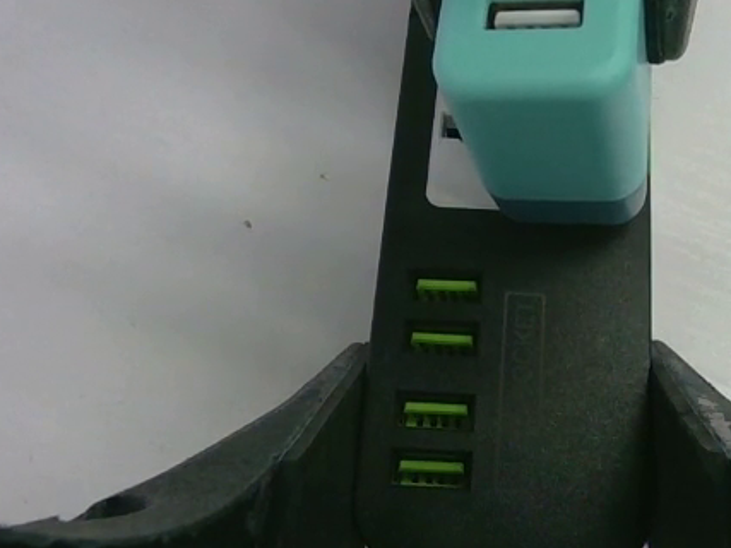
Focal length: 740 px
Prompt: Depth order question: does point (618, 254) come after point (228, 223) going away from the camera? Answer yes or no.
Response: No.

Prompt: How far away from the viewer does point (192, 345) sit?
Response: Roughly 17.2 centimetres.

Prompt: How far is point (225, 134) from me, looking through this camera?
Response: Roughly 19.1 centimetres.

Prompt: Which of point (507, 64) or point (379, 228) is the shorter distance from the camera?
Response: Point (507, 64).

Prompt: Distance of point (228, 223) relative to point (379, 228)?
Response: Roughly 3.5 centimetres.

